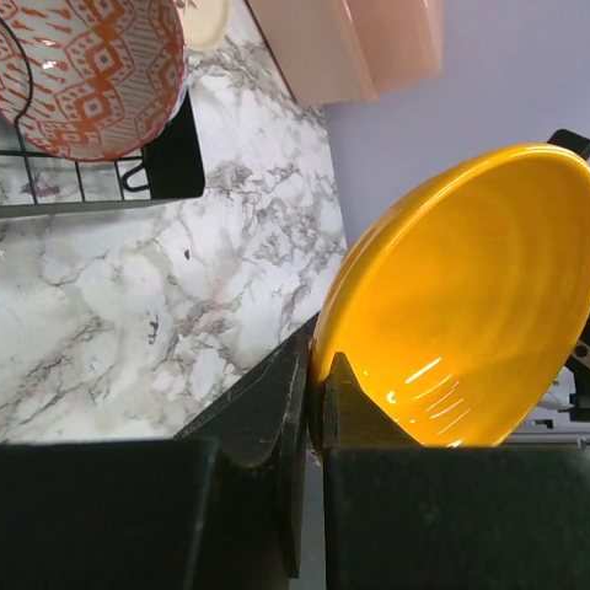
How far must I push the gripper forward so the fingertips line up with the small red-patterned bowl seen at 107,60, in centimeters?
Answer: 22.8
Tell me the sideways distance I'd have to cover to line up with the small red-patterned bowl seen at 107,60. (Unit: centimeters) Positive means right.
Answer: -14.3
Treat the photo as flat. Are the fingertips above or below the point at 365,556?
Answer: above
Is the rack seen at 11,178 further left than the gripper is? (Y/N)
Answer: Y
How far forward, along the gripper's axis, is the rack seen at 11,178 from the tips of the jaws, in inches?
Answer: 6.3
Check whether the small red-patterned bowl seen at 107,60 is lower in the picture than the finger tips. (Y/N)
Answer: N
